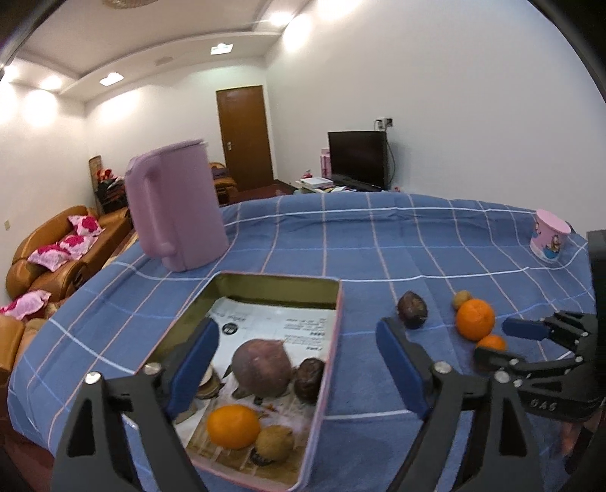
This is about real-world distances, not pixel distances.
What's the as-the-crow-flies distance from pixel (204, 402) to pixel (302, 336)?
Approximately 11.8 centimeters
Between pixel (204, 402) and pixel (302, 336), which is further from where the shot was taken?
Pixel (302, 336)
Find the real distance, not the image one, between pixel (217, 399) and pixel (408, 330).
Approximately 19.9 centimeters
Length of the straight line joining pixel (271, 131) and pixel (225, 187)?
Approximately 170.6 centimeters
